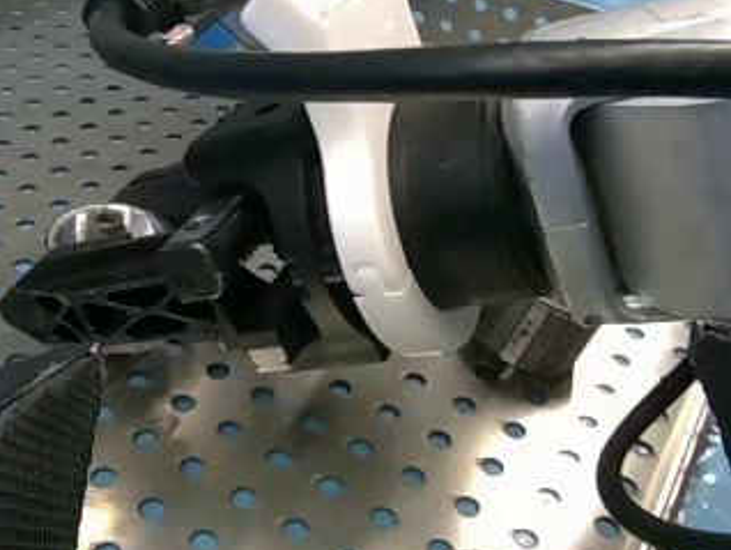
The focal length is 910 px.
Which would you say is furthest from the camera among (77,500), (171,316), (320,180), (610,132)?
(171,316)

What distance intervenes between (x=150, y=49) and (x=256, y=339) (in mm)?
92

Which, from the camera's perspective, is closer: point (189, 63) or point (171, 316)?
point (189, 63)

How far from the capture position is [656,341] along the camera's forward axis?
273 mm

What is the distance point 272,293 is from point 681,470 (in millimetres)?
112

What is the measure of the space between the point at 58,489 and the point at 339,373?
16.1 centimetres

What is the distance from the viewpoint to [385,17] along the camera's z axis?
181 mm

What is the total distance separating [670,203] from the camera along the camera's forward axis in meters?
0.151

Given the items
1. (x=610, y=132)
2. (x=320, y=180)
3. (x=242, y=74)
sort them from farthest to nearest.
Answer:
(x=320, y=180)
(x=610, y=132)
(x=242, y=74)

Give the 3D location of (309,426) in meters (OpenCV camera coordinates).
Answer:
(-0.014, 0.039, 0.232)

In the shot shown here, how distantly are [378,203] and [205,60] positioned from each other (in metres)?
0.057

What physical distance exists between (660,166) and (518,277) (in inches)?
1.56

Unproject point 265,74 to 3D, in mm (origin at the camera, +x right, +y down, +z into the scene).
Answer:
(-13, -27, 119)

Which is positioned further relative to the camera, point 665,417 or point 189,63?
point 665,417

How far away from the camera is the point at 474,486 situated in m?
0.224

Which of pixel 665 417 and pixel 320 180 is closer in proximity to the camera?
pixel 320 180

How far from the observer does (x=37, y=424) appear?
0.276ft

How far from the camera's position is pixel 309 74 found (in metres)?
0.117

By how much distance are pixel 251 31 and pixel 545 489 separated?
5.21 inches

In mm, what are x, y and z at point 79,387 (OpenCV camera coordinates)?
(-31, 12, 96)

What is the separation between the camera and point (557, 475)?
23.1cm

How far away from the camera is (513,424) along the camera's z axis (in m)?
0.243

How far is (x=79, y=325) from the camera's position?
0.737 feet
